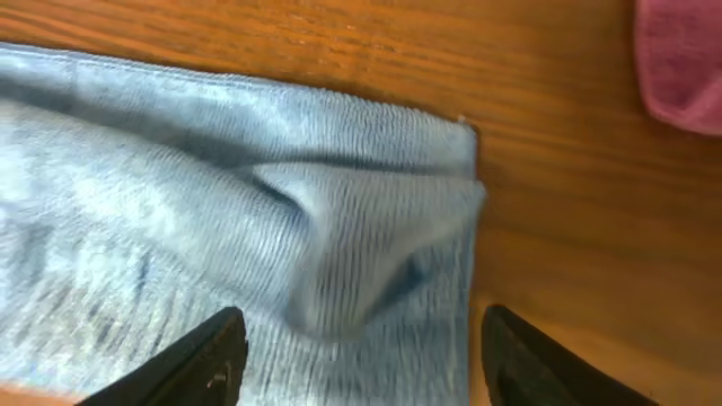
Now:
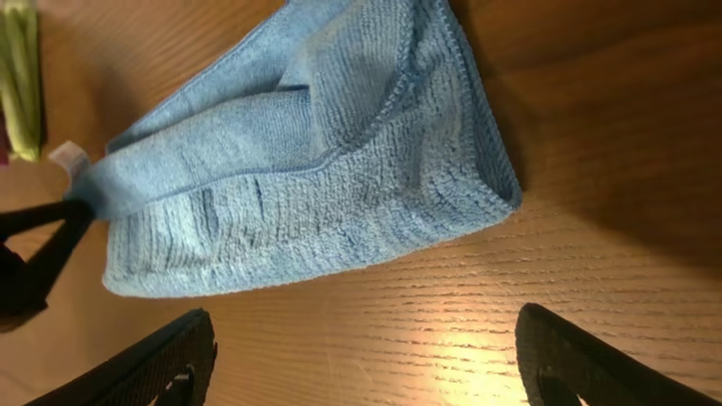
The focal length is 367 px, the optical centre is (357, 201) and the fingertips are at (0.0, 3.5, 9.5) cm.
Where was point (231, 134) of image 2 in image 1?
[154, 196]
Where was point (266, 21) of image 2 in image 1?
[268, 85]
